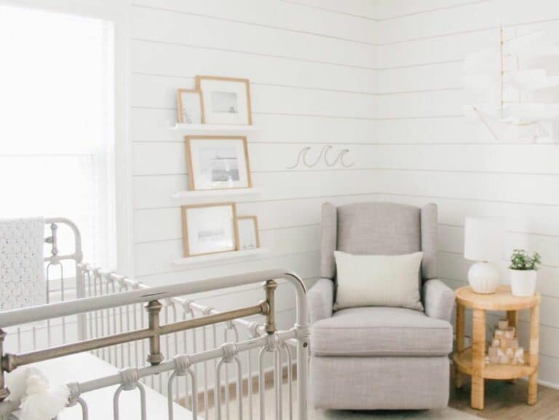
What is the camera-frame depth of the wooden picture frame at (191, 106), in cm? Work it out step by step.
Edges: (189, 88), (189, 124)
Actual size parallel to the image plane ≈ 17.4 cm
Size in the image = 124 - 88 = 36 px
Focal length ≈ 670 px
Distance from the camera = focal length * actual size / size in the image = 670 * 17.4 / 36 = 323.8 cm
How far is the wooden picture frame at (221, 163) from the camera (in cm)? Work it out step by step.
Edges: (186, 163), (249, 163)
Actual size parallel to the image plane ≈ 32.6 cm
Size in the image = 249 - 186 = 63 px
Distance from the camera = focal length * actual size / size in the image = 670 * 32.6 / 63 = 346.7 cm
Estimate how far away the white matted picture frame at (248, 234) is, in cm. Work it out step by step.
Edges: (247, 215), (249, 249)
Actual size parallel to the image plane ≈ 18.6 cm
Size in the image = sqrt((249 - 247)^2 + (249 - 215)^2) = 34 px
Distance from the camera = focal length * actual size / size in the image = 670 * 18.6 / 34 = 366.5 cm
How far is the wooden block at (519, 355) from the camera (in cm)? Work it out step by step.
Edges: (519, 347), (519, 364)
Actual size parallel to the image plane ≈ 8.7 cm
Size in the image = 364 - 347 = 17 px
Distance from the camera = focal length * actual size / size in the image = 670 * 8.7 / 17 = 342.9 cm
